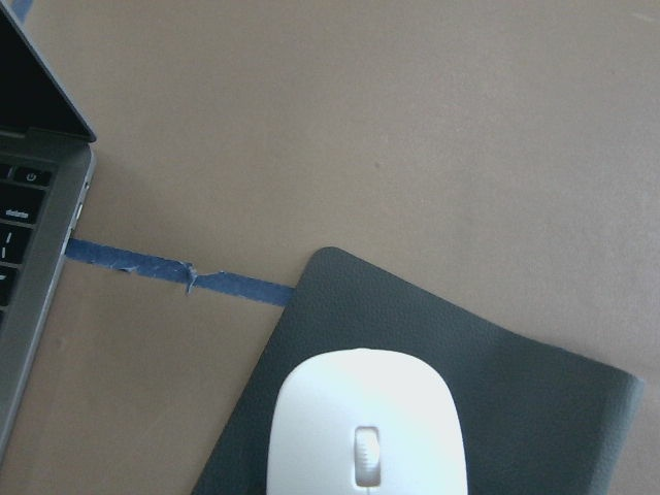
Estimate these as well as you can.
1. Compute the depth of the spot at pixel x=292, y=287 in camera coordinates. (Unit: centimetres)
22
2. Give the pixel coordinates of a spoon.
spoon not found
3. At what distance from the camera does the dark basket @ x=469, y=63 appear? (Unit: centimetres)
dark basket not found
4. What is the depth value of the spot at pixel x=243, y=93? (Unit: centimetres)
25
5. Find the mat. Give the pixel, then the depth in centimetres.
x=535, y=413, 21 cm
